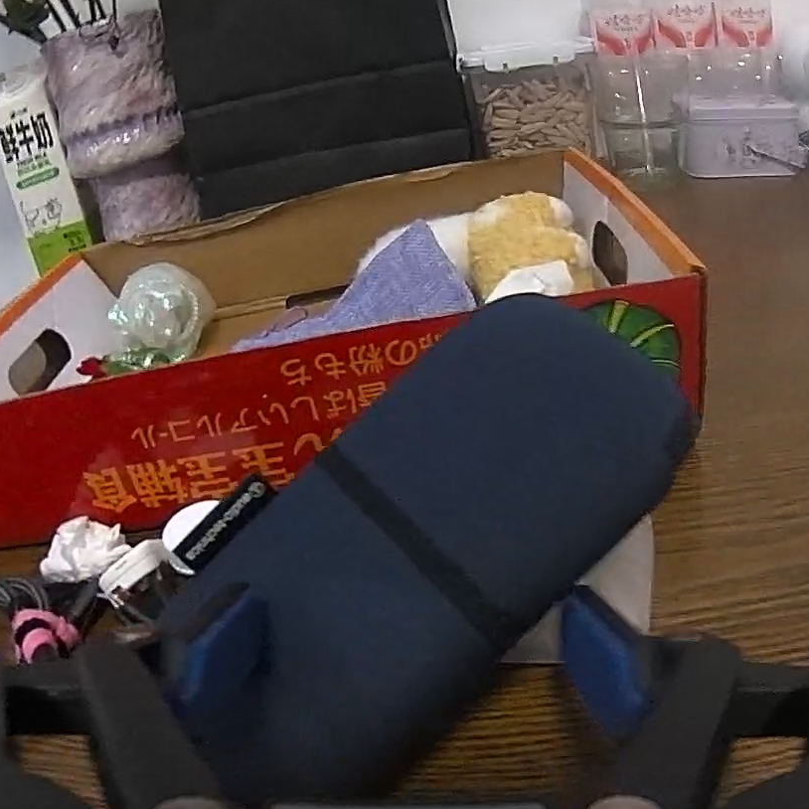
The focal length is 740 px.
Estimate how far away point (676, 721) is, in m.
0.071
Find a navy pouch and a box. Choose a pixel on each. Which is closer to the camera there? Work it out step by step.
Navy pouch: pixel (456, 512), depth: about 15.7 cm
Box: pixel (14, 444), depth: about 26.5 cm
Compare the depths: 15.7 < 26.5
Closer to the camera: navy pouch
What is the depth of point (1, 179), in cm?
78.5
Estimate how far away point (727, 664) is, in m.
0.083
